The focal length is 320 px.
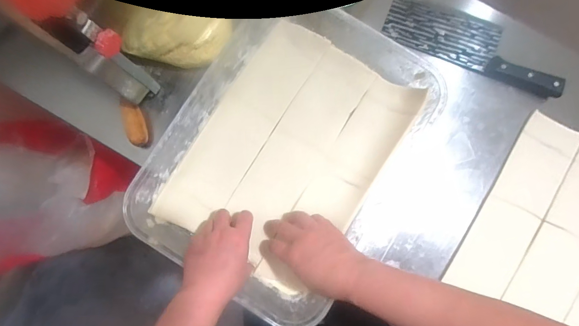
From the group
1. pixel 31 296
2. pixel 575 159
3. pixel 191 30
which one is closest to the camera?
pixel 191 30

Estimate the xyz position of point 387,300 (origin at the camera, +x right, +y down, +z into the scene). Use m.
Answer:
(0.094, 0.131, 0.305)

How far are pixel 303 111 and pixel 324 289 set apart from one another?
0.250 metres

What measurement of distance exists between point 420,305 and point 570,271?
1.051ft

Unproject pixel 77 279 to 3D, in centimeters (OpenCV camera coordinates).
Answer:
(-72.1, 39.8, 109.2)

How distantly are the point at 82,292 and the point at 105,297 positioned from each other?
77 millimetres

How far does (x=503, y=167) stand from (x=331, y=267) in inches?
12.76

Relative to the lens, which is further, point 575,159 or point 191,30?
point 575,159

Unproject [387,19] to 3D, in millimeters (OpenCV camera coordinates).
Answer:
(154, -225, 502)

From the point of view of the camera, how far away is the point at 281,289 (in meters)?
0.446

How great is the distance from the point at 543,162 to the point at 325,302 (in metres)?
0.381

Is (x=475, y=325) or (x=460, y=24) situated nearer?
(x=475, y=325)

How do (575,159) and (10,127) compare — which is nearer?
(575,159)

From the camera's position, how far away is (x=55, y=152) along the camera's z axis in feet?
2.261

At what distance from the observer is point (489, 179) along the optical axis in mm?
478

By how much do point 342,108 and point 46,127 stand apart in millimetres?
601

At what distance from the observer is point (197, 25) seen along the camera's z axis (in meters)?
0.428

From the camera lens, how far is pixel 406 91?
0.465 m

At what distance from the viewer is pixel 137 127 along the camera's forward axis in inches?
17.80

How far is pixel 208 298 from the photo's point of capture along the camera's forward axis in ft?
1.080

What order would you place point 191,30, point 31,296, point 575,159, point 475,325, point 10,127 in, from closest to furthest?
1. point 475,325
2. point 191,30
3. point 575,159
4. point 10,127
5. point 31,296

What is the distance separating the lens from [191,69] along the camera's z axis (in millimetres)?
488

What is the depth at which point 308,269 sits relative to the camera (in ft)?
1.152
